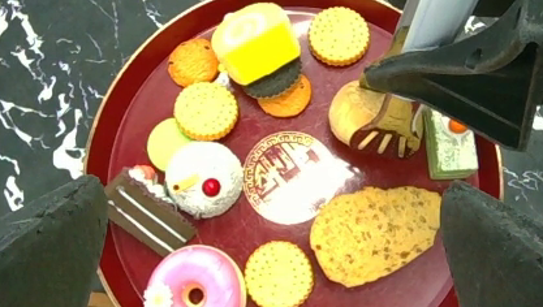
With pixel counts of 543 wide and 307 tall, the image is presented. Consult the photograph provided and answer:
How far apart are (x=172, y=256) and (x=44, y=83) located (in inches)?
7.47

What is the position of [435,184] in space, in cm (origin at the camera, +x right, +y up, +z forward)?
(12.0, -2.2, 41.2)

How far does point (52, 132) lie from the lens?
1.497 ft

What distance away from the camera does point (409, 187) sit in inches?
15.81

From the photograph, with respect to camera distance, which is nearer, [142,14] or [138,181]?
[138,181]

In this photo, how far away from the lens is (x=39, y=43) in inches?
18.66

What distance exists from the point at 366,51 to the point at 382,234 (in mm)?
145

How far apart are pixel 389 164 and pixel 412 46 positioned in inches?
7.22

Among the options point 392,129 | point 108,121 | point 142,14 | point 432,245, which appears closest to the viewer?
point 392,129

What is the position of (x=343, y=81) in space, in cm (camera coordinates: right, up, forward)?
(5.6, 5.7, 43.7)

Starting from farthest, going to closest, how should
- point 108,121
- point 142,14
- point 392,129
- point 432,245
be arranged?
point 142,14 → point 108,121 → point 432,245 → point 392,129

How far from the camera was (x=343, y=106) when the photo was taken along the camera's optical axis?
400 millimetres

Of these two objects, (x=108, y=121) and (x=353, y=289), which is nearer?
(x=353, y=289)

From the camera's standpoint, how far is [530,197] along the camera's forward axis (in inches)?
16.13

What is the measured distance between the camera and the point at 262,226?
0.42 m

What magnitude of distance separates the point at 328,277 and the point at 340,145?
0.10 meters

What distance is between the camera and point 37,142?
45.5 cm

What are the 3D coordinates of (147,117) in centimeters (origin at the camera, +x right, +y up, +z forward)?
(-9.7, 2.9, 44.6)

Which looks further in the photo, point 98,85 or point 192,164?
point 98,85

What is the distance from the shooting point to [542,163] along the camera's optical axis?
41.4 centimetres

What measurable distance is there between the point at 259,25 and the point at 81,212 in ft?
0.96

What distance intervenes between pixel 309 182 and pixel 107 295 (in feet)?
0.55

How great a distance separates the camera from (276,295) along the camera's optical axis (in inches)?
15.66
